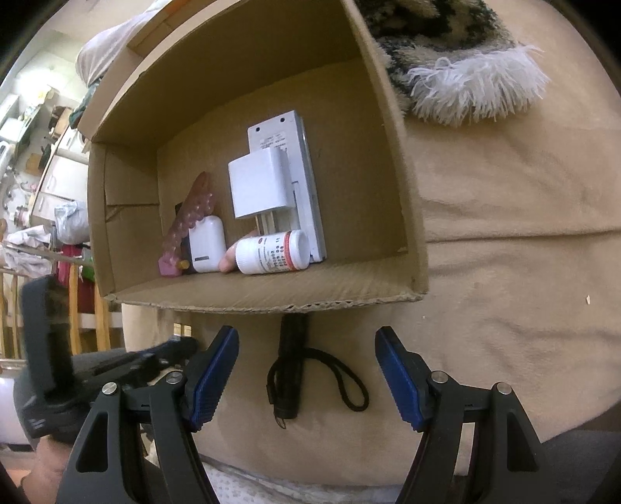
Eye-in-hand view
Looking at this photo, what's the depth of the box seen at <272, 298>? Round it. 0.11 metres
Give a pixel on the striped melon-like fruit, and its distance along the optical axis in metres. striped melon-like fruit not found
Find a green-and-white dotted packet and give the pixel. green-and-white dotted packet not found
Point to a black flashlight. <288, 368>
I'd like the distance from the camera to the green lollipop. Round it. green lollipop not found
Find the white charger. Give the pixel, then the depth in metres. <260, 186>, 0.15 metres
